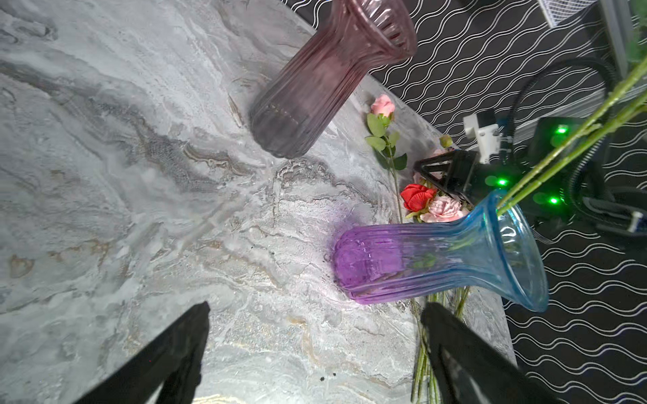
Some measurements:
**Viewed upside down, would the red rose at (416,194) look lower in the photo than the maroon vase?
[1] no
[2] yes**
1

**Suppose a laser rangefinder on the camera measures both. Which reflection returns later, the red rose at (416,194) or the maroon vase?
[1] the maroon vase
[2] the red rose**
2

